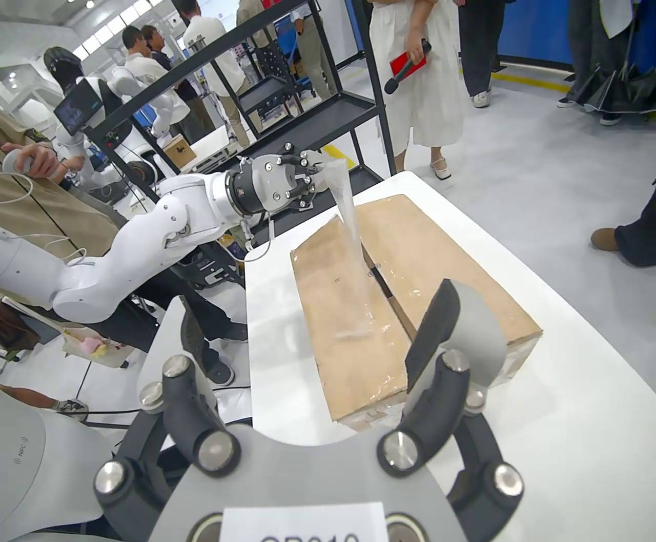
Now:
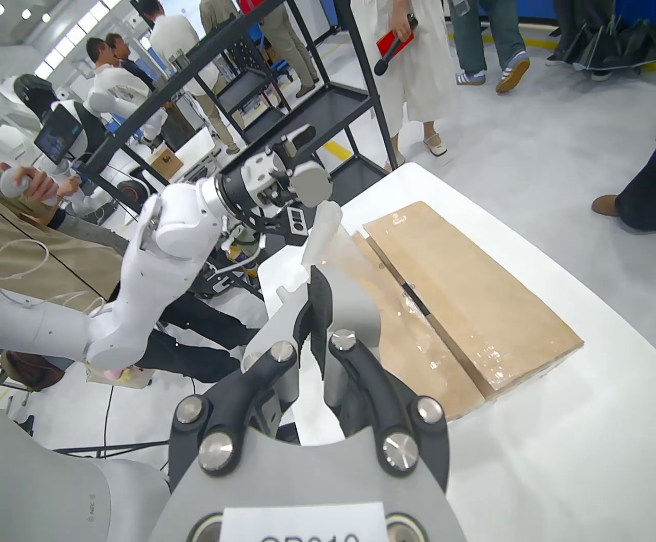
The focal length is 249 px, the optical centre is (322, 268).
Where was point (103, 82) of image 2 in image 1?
[132, 69]
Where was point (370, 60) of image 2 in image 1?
[381, 76]
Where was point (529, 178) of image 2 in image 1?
[528, 209]
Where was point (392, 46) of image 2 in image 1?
[404, 67]
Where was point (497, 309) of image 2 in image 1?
hidden
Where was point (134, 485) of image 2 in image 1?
[73, 440]
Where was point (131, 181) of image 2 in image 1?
[141, 162]
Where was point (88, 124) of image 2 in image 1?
[108, 101]
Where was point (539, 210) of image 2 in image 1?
[535, 240]
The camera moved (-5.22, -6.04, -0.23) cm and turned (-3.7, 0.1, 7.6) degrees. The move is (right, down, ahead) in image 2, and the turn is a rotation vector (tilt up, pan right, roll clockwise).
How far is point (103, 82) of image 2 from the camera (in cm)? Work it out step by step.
Same point in image 1: (132, 69)
Lens distortion: too large to triangulate
Estimated depth ≈ 150.4 cm
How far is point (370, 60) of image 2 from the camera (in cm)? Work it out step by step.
Same point in image 1: (381, 76)
Lens distortion: too large to triangulate
Estimated depth ≈ 103.3 cm
